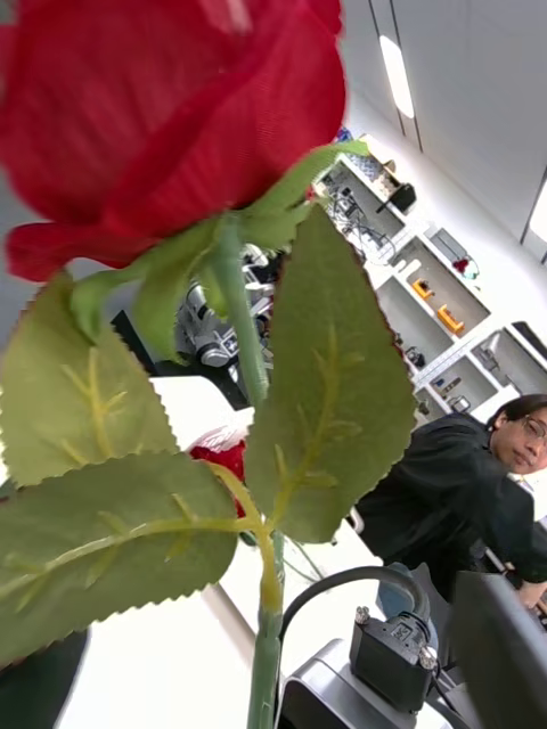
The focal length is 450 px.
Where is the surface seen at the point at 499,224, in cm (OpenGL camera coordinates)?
(270.8, 166.0, -525.6)

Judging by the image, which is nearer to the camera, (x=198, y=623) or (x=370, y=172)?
(x=198, y=623)

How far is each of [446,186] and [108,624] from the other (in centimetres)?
604.6

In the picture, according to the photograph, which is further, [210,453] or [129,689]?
[210,453]

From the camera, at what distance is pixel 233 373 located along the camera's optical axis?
2920mm

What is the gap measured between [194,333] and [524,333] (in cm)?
436.0

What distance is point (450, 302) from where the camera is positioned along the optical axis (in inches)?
215.26

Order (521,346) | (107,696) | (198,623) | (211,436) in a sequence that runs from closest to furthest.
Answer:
(107,696), (198,623), (211,436), (521,346)

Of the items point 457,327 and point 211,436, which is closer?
point 211,436

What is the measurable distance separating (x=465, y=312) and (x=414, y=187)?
170.5 cm

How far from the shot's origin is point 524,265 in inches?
202.32

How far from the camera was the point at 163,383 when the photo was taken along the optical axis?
0.897m

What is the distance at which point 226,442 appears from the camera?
812mm

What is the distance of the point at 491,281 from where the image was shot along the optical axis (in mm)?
5263

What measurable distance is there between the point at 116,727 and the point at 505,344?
5673 millimetres

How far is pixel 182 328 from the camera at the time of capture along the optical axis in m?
2.524

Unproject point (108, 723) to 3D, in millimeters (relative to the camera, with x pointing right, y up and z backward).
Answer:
(-147, -327, -401)

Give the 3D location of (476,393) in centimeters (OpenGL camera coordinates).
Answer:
(246.3, -34.6, -533.0)

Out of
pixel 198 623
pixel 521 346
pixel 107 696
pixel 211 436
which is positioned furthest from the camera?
pixel 521 346

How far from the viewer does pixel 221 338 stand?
2.303 metres

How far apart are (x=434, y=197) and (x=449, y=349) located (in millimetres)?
1887

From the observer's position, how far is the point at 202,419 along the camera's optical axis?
91.3 centimetres

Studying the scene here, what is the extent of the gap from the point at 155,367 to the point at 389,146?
499.1 cm
